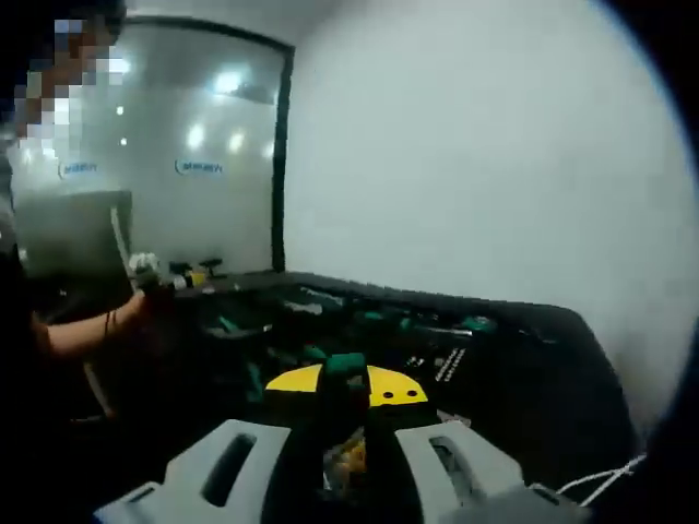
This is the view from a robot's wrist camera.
Query: Give the depth of the spot at (x=358, y=341) relative to the camera. Answer in centimetres. Tell me briefly.
Result: About 29cm from the camera.
Query: I'd like the distance from the camera to the spot at (x=269, y=161). Answer in centimetres. Tell me briefly.
Result: Looks like 110cm.
Query: Find out if the spot at (x=507, y=294) is farther than 20cm from the camera
Return a boolean.
Result: True
Query: I need to know which of the spot at (x=202, y=176) and the spot at (x=261, y=157) is farther from the camera. Answer in a sentence.
Result: That's the spot at (x=261, y=157).
Query: distance camera the spot at (x=374, y=67)
Answer in centimetres. Tell me briefly.
Result: 67cm, roughly.
